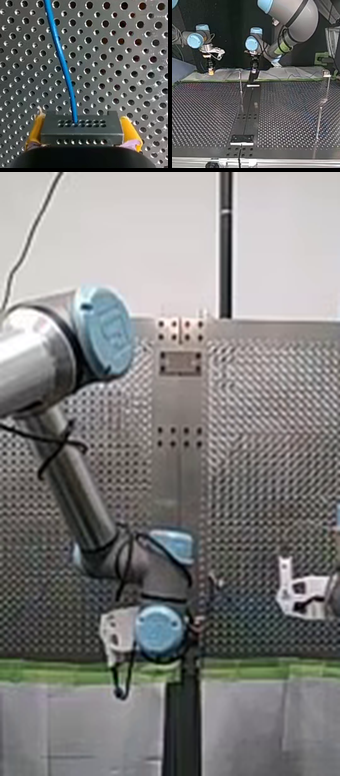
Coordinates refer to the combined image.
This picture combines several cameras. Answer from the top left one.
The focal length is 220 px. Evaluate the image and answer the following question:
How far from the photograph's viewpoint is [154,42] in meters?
0.270

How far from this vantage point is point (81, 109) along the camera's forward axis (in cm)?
31.5

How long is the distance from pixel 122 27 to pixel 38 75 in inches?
5.05

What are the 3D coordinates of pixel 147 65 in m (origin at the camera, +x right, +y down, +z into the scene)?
(0.078, -0.023, 0.279)

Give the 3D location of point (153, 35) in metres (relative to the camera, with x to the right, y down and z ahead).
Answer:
(0.081, -0.056, 0.266)

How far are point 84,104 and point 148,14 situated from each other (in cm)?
14.0

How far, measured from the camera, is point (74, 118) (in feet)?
0.370

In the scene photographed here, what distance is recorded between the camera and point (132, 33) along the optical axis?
0.270 meters

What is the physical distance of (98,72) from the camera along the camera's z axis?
0.957 ft

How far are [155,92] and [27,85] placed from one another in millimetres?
175

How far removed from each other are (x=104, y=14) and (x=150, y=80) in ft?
0.326

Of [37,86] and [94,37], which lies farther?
[37,86]

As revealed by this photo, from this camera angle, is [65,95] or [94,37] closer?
[94,37]

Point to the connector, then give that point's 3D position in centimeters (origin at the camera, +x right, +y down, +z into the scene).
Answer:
(81,128), at (-0.1, 2.2, 10.9)

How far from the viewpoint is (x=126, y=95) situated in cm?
29.7

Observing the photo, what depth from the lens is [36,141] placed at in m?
0.108

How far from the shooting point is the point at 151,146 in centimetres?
31.9

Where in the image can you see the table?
[161, 70]

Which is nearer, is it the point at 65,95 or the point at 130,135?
the point at 130,135
